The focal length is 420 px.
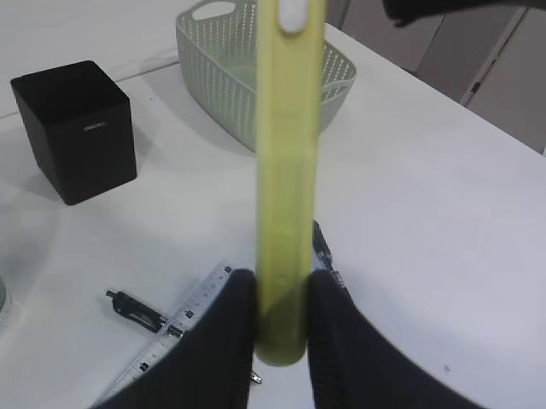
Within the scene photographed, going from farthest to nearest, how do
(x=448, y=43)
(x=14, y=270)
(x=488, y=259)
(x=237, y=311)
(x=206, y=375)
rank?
(x=448, y=43) → (x=488, y=259) → (x=14, y=270) → (x=237, y=311) → (x=206, y=375)

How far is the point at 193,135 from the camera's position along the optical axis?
19.92 inches

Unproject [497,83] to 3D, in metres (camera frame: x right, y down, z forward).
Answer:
(0.893, -0.429, 1.685)

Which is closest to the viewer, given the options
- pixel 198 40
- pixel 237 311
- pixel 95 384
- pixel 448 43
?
pixel 237 311

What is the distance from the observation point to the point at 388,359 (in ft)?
0.248

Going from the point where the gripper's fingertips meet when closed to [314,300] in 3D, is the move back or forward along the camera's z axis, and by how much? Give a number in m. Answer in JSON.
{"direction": "back", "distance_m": 0.019}

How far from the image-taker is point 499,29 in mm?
1604

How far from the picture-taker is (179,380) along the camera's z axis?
0.226ft

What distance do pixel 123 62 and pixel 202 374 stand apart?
22.87 inches

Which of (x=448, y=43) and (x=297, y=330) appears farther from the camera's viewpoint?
(x=448, y=43)

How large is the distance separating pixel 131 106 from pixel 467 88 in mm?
1626

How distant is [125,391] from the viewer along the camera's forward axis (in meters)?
0.066

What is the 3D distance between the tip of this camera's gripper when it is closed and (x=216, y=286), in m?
0.249

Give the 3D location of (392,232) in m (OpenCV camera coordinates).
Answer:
(0.129, 0.045, 0.457)

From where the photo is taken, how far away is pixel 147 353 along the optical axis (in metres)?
0.325

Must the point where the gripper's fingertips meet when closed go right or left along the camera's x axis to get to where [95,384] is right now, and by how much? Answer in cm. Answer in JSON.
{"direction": "left", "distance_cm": 13.2}

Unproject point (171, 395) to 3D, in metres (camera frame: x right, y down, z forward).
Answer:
(-0.015, 0.031, 0.064)

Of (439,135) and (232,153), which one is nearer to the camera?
(232,153)

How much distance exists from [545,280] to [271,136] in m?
0.466

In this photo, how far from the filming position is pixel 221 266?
1.222ft

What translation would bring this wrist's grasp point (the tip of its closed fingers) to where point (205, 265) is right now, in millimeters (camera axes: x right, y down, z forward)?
(-65, 38, 269)

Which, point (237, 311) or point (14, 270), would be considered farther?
point (14, 270)

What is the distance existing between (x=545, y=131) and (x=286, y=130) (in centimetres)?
187.4

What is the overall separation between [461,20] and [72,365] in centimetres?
193.7

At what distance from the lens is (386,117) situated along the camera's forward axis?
0.602m

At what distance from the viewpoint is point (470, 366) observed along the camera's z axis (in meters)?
0.369

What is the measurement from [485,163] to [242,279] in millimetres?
547
